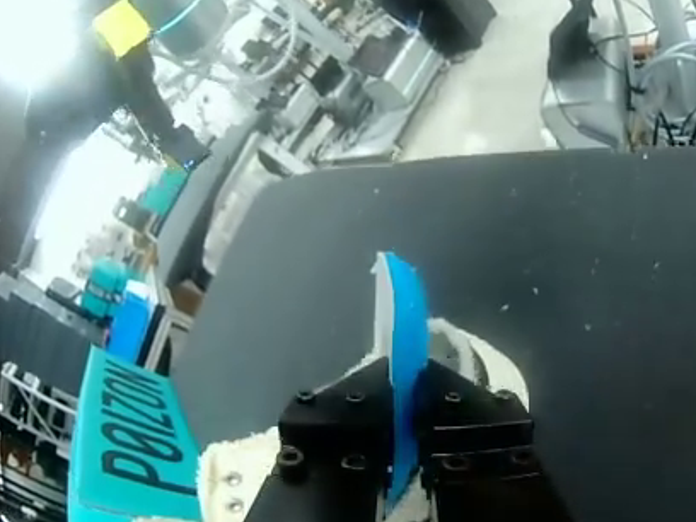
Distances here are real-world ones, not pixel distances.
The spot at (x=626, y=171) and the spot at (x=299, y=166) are 124 centimeters apart.
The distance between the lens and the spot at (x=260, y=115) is 116 centimeters.
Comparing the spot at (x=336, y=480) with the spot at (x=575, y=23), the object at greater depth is the spot at (x=575, y=23).
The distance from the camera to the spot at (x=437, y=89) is 181 centimeters.
